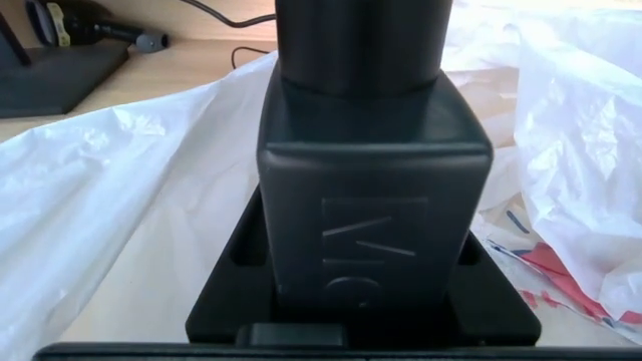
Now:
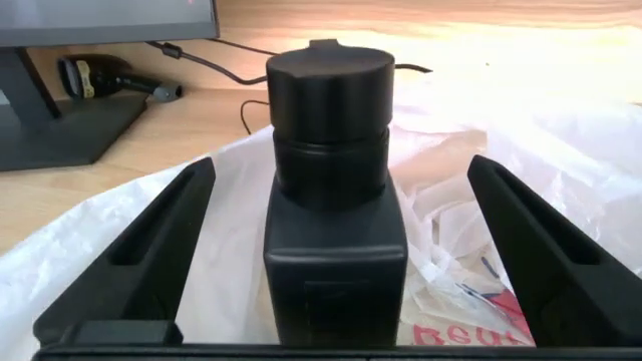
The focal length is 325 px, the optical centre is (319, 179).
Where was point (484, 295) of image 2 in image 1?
[513, 251]
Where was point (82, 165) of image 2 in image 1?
[54, 116]
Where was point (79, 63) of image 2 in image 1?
[50, 6]
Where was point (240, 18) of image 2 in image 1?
out of view
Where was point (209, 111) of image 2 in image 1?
[197, 61]
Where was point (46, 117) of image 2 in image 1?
[13, 64]
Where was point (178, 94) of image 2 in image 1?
[163, 44]
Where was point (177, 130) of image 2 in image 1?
[161, 80]
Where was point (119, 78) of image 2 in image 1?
[98, 25]
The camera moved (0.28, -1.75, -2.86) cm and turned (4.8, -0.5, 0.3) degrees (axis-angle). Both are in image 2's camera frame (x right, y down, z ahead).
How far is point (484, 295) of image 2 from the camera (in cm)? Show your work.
In image 1: (513, 251)
Lens distortion: small
With the camera's turn undone = (513, 251) rotated by (-4.8, 0.5, -0.3) degrees = (522, 280)
Shift in x = 522 - 484 = 38 px
Pixels from centre = 522 - 319 = 203 px
Depth = (focal length × move right - pixels from centre × move ahead) / shift = (325 × 0.28 - 203 × (-2.86)) / 38 = (91 - (-580.58)) / 38 = 671.58 / 38 = 17.7 cm
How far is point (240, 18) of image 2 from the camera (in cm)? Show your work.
In image 1: out of view, so can't triangulate
Depth by eye ≈ 43.2 cm
